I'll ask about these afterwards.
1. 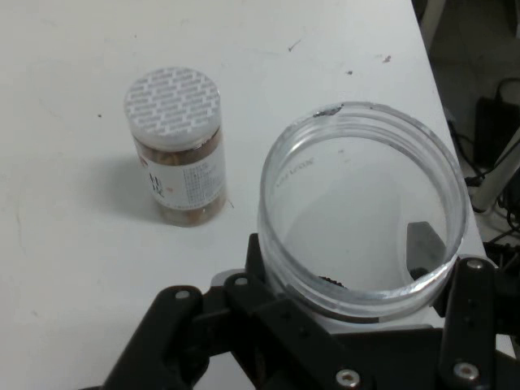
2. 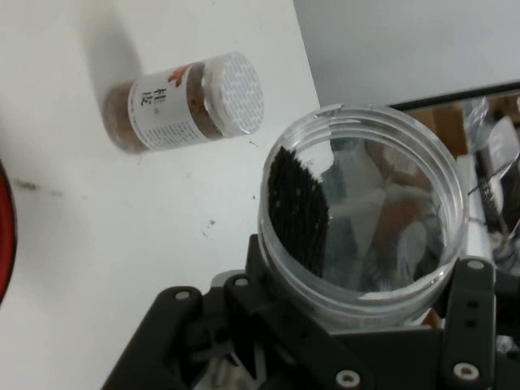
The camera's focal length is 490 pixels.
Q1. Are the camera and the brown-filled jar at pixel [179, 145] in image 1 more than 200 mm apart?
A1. yes

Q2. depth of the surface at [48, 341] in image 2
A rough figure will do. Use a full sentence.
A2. The range from the camera to the surface at [48, 341] in image 2 is 345 mm.

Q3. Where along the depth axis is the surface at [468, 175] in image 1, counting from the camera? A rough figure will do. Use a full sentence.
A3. The surface at [468, 175] in image 1 appears at a camera distance of 1108 mm.

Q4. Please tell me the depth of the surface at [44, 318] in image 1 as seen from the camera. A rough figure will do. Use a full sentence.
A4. The depth of the surface at [44, 318] in image 1 is 364 mm.

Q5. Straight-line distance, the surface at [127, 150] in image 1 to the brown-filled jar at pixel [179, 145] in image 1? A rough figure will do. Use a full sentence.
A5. A straight line from the surface at [127, 150] in image 1 to the brown-filled jar at pixel [179, 145] in image 1 would be 149 mm long.

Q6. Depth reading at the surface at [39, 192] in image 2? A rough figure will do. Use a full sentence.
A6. The surface at [39, 192] in image 2 is at a depth of 351 mm.

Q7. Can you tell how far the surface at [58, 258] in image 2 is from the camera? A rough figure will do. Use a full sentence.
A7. The distance between the lens and the surface at [58, 258] in image 2 is 359 mm.

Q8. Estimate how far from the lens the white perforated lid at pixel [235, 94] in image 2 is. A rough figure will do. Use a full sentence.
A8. The range from the camera to the white perforated lid at pixel [235, 94] in image 2 is 369 mm.

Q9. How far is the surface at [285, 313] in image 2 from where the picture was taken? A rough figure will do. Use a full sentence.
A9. From the lens, the surface at [285, 313] in image 2 is about 117 mm away.

